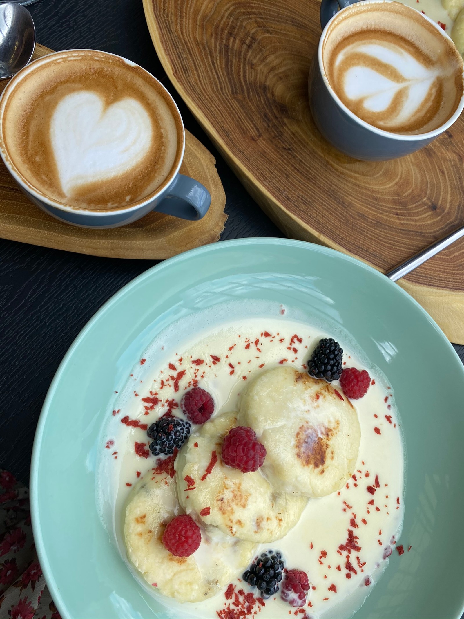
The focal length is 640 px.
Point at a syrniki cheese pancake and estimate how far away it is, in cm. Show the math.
Pixel: (231, 490)
Edge pixels: (183, 447), (283, 535)
Span in pixels = √((283 - 183)² + (535 - 447)²) = 133 px
Real span ≈ 7.0 cm
Distance from the camera = focal length · real span / span in pixels = 640 · 7.0 / 133 = 33.7 cm
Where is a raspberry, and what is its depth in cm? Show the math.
Pixel: (182, 536)
Edge pixels: (178, 556), (186, 514)
Span in pixels = √((186 - 178)² + (556 - 514)²) = 43 px
Real span ≈ 2.1 cm
Distance from the camera = focal length · real span / span in pixels = 640 · 2.1 / 43 = 31.3 cm
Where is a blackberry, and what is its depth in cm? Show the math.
Pixel: (265, 573)
Edge pixels: (261, 593), (273, 551)
Span in pixels = √((273 - 261)² + (593 - 551)²) = 44 px
Real span ≈ 2.3 cm
Distance from the camera = focal length · real span / span in pixels = 640 · 2.3 / 44 = 33.5 cm
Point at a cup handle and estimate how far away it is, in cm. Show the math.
Pixel: (186, 199)
Edge pixels: (155, 207), (210, 196)
Span in pixels = √((210 - 155)² + (207 - 196)²) = 56 px
Real span ≈ 3.0 cm
Distance from the camera = focal length · real span / span in pixels = 640 · 3.0 / 56 = 34.3 cm
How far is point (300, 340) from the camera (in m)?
0.375
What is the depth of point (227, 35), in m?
0.396
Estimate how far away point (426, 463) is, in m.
0.368
